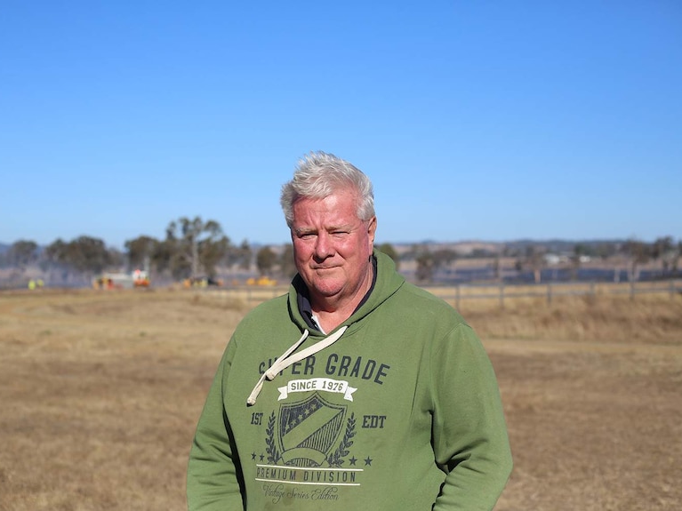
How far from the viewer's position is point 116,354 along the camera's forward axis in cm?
1927

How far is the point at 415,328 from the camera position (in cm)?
241

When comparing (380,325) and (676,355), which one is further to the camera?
(676,355)

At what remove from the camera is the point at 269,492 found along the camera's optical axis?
2432 mm

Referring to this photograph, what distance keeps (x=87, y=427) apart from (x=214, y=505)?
7.70 m

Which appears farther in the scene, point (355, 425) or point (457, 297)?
point (457, 297)

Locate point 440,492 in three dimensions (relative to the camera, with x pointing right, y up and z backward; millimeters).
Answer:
(302, -720, -2415)

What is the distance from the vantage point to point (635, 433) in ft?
32.4

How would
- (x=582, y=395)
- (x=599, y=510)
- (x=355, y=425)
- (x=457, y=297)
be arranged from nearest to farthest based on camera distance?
(x=355, y=425) < (x=599, y=510) < (x=582, y=395) < (x=457, y=297)

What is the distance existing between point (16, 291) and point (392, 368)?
6223cm

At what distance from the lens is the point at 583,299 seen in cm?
3059

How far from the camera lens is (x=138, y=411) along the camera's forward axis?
1120 centimetres

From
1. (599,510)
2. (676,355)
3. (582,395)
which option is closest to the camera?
(599,510)

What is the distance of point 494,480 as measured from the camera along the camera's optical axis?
2330mm

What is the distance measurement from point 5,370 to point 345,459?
562 inches

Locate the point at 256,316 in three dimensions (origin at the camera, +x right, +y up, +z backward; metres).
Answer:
(-0.29, -0.21, -2.76)

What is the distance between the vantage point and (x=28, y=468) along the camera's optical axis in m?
7.18

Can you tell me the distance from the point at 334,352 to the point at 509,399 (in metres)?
10.7

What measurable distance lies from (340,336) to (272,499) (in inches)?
21.2

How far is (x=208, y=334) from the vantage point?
25372mm

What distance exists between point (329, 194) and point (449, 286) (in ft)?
173

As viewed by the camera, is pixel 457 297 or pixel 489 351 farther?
pixel 457 297

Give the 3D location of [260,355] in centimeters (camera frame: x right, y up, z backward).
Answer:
(-26, -33, -262)
